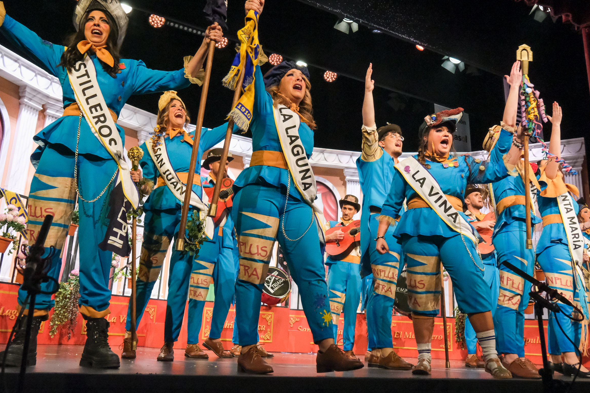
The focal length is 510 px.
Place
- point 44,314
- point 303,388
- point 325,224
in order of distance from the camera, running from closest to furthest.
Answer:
point 303,388, point 44,314, point 325,224

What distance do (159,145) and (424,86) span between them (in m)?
5.57

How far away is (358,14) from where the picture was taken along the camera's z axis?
6106mm

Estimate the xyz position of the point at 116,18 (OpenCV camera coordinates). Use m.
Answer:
(-1.07, -1.07, 3.12)

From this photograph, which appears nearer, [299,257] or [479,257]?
[299,257]

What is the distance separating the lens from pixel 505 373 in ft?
10.1

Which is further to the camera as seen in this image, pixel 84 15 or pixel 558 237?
pixel 558 237

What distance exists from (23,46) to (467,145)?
34.0ft

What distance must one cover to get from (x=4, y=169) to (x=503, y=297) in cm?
949

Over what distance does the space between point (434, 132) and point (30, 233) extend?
2714 mm

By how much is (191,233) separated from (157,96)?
336 inches

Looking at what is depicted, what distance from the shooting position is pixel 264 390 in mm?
2037

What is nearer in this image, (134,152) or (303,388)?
(303,388)

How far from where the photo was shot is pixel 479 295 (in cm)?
327

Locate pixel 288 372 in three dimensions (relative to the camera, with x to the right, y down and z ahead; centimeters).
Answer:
(-3, 89, 257)

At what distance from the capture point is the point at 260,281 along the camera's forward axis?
2.87 metres

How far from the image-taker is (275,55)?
983 cm

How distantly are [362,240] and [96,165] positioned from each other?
247 centimetres

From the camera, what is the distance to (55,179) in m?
2.72

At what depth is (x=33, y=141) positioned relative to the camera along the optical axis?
1104cm

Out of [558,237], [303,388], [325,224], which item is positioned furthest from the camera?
[558,237]

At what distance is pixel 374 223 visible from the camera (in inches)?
177

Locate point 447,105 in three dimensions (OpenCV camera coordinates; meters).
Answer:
(2.75, -1.63, 9.07)
